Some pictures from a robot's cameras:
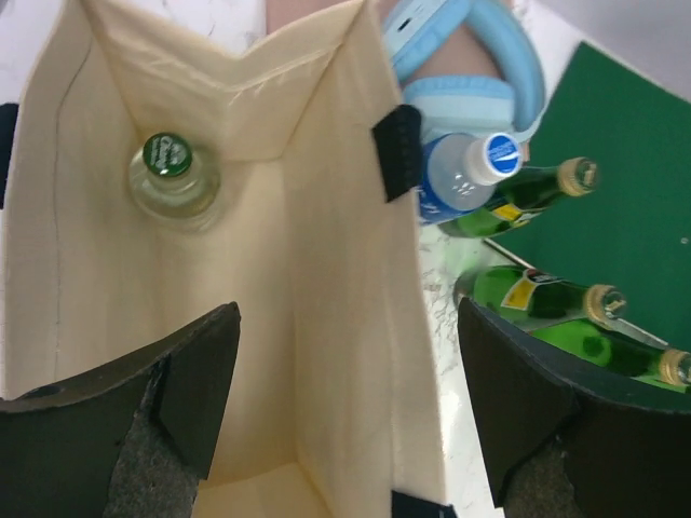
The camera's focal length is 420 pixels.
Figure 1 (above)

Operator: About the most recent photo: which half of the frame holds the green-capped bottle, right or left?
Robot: right
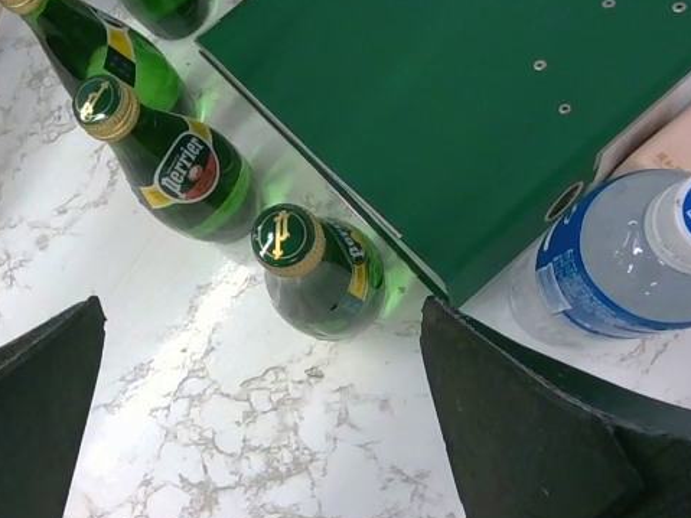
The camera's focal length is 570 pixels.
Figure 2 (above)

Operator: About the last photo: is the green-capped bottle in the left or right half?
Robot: left
